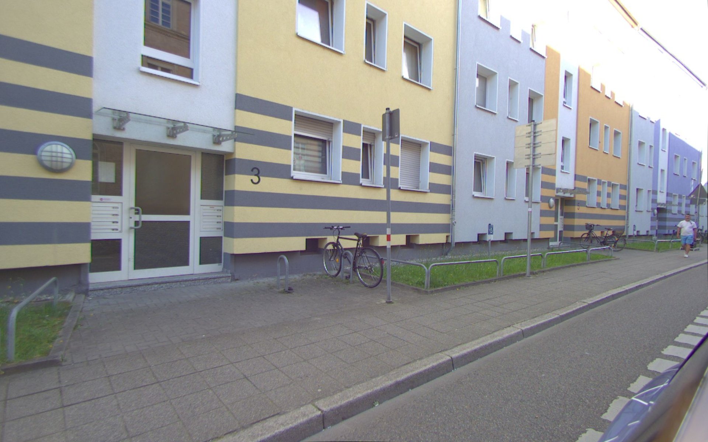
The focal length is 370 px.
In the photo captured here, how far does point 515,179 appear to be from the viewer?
13.3 metres

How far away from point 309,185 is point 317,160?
37.5 inches

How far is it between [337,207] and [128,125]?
4.13 m

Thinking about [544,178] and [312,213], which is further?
[544,178]

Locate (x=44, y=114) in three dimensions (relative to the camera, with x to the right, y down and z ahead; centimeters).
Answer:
(-397, -128, 477)

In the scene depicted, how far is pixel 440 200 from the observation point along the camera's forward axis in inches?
416

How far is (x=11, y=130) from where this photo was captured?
456 centimetres

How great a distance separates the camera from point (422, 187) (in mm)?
10373

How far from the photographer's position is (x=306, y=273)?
7.44 metres

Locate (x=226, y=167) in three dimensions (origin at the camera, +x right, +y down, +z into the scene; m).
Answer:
(-2.29, -0.89, 6.81)

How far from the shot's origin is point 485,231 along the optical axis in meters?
12.0

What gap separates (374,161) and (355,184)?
1076 millimetres

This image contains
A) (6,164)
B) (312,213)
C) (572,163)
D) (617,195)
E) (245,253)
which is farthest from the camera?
(617,195)

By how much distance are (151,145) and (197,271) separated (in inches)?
87.1

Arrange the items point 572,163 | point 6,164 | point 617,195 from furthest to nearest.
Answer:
point 617,195, point 572,163, point 6,164

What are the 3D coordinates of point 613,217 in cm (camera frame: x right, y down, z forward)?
(1402, 4, 1942)

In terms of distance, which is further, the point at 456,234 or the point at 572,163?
the point at 572,163

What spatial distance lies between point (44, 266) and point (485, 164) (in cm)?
1199

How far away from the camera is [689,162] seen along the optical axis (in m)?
27.6

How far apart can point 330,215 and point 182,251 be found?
3.05 m

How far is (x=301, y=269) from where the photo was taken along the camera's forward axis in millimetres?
7689

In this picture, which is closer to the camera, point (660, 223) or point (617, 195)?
point (617, 195)

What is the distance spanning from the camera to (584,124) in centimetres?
1677
